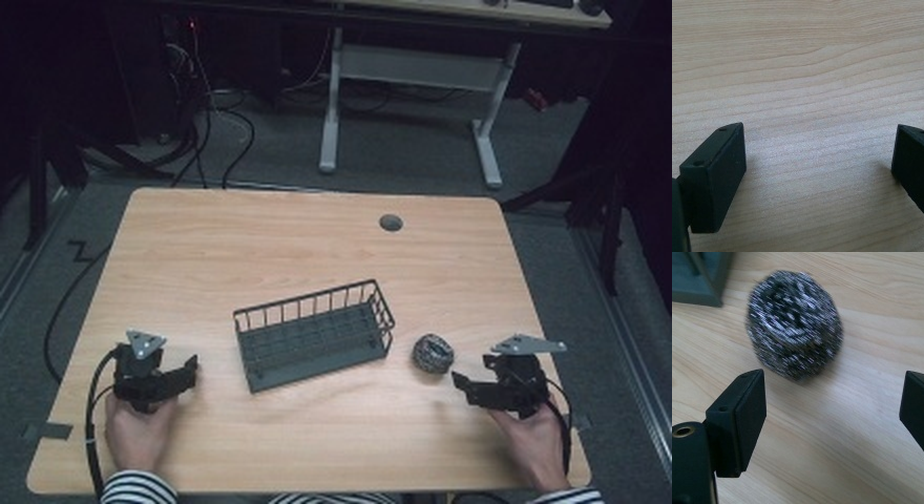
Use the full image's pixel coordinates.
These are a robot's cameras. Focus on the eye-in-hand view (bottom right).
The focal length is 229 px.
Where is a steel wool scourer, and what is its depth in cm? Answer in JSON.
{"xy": [795, 331], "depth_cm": 12.5}
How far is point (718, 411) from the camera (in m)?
0.07
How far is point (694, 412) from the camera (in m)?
0.15
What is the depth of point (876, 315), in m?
0.18
